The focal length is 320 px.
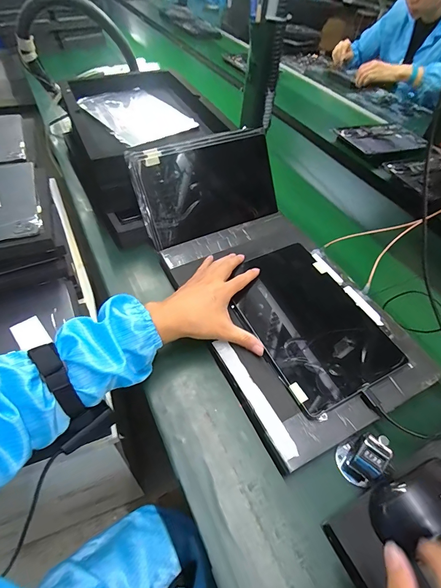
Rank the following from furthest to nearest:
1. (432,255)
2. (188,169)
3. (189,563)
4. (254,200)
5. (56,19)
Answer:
(56,19) > (432,255) > (254,200) > (188,169) > (189,563)

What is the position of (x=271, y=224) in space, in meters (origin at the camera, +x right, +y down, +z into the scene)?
(0.098, -0.135, 0.616)

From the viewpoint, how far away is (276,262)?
525mm

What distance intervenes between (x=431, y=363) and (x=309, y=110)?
130.6 cm

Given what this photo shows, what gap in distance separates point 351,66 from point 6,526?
191.9 cm

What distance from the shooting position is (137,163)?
526 millimetres

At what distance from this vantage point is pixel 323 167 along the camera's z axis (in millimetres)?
1007

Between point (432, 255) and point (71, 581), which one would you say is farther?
point (432, 255)

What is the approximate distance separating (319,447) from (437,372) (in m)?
0.199

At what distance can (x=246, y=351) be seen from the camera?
435mm

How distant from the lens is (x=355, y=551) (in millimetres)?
309

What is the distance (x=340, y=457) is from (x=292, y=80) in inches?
53.91

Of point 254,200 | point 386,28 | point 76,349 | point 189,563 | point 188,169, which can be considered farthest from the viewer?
point 386,28

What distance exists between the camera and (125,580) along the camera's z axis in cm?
42.0

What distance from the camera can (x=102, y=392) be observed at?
0.368 metres

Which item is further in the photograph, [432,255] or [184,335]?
[432,255]

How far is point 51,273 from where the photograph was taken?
58.0 centimetres

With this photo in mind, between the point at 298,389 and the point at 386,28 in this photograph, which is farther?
the point at 386,28

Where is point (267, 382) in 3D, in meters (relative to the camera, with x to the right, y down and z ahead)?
(0.060, 0.113, 0.409)

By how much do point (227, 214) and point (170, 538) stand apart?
0.541m

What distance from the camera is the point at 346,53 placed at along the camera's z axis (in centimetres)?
126.9

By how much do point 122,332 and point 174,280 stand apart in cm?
17.4

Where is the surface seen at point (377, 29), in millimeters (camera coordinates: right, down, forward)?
(649, -1088, 1314)
